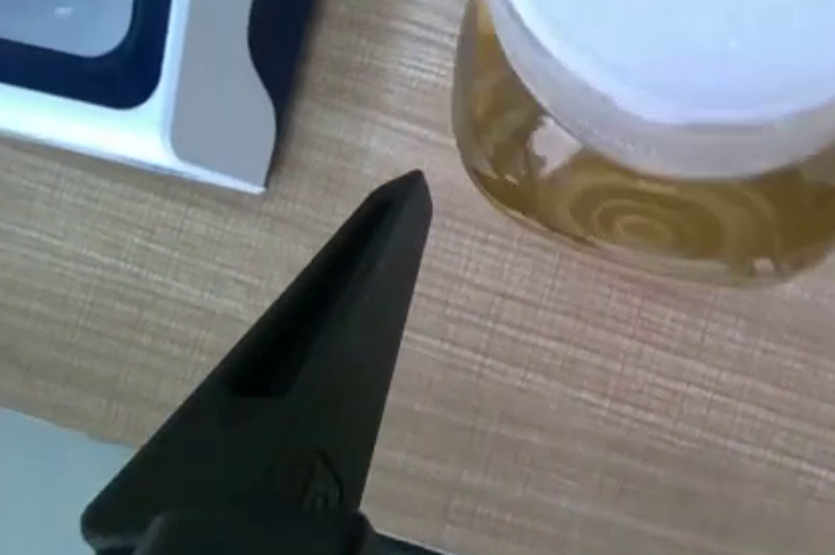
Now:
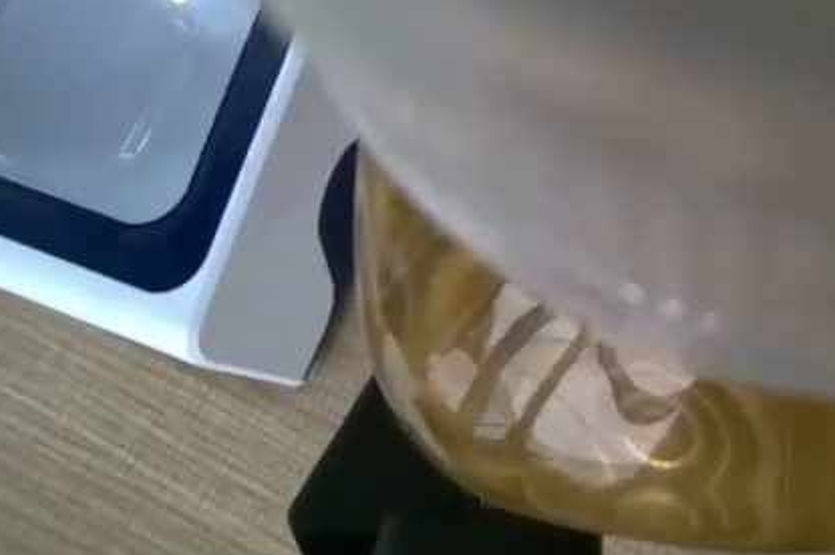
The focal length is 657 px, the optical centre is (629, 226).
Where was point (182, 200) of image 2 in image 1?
[127, 33]
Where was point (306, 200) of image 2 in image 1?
[232, 24]
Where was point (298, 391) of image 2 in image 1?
[262, 199]
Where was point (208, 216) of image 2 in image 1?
[153, 44]
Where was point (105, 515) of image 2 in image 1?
[127, 313]
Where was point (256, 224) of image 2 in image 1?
[195, 47]
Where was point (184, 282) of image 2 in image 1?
[147, 98]
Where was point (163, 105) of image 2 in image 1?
out of view
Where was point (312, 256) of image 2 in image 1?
[249, 78]
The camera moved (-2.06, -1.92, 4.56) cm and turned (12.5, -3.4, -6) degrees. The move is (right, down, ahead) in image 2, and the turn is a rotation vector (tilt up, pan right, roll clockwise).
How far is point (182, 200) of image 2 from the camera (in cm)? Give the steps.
Same point in image 1: (127, 33)
Lens distortion: small
With the camera's turn undone = (127, 33) rotated by (-12.5, 3.4, 6) degrees = (220, 141)
Disparity in y = 141 - 200 = -59 px
Pixels from centre = 141 - 226 = -85 px
Depth = (focal length * move down - pixels from centre * move ahead) / disparity = (657 * (-1.92) - (-85) * 4.56) / (-59) = (-1261.44 - (-387.6)) / (-59) = -873.84 / (-59) = 14.8 cm
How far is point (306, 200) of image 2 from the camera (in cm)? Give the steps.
Same point in image 1: (232, 24)
Lens distortion: small
With the camera's turn undone = (232, 24) rotated by (-12.5, 3.4, 6) degrees = (314, 142)
Disparity in y = 142 - 200 = -58 px
Pixels from centre = 142 - 226 = -84 px
Depth = (focal length * move down - pixels from centre * move ahead) / disparity = (657 * (-1.92) - (-84) * 4.56) / (-58) = (-1261.44 - (-383.04)) / (-58) = -878.4 / (-58) = 15.1 cm
